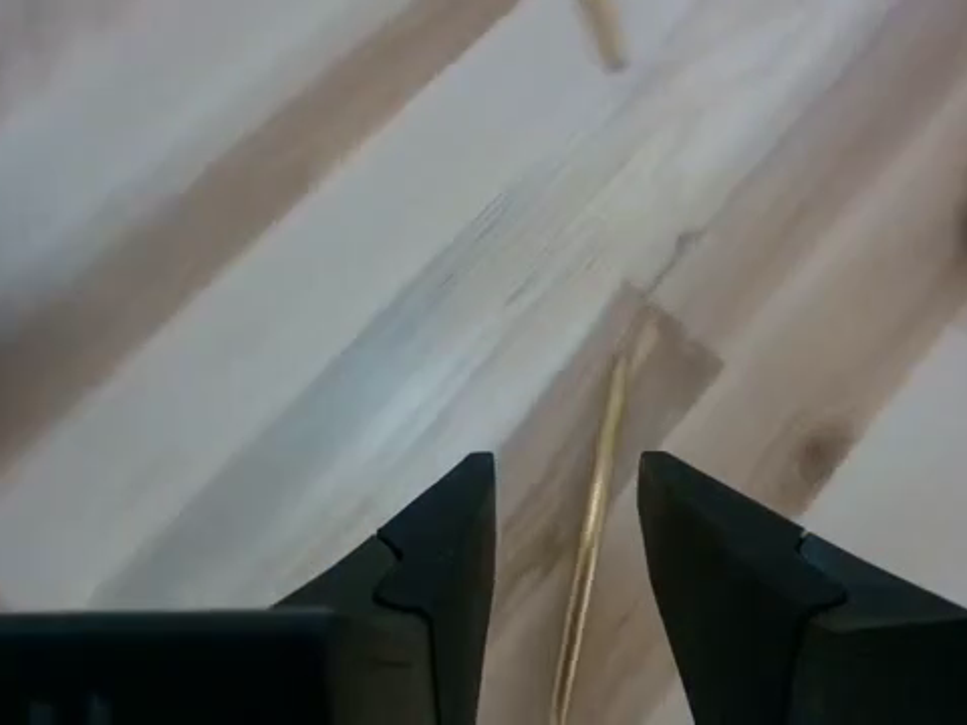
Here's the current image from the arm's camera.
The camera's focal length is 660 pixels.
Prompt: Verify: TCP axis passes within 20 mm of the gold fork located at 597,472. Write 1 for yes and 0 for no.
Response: 0

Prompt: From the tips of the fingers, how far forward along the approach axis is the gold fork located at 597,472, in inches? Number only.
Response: 2.8

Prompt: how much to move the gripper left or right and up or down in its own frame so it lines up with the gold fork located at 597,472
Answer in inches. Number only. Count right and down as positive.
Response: [0.6, 1.5]

